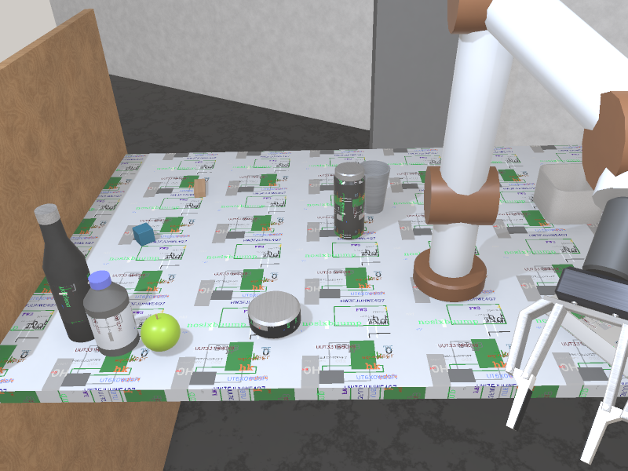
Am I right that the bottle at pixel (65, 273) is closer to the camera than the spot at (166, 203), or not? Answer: Yes
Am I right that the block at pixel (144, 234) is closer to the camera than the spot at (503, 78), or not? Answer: No
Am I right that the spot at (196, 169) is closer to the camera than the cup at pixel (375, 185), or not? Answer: No
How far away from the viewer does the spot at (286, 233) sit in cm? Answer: Roughly 113.6 centimeters
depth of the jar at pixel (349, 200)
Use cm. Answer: Roughly 105.4 centimeters
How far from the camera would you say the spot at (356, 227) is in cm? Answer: Roughly 109.1 centimeters
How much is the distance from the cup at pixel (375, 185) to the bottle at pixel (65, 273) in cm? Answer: Roughly 60.8 centimeters
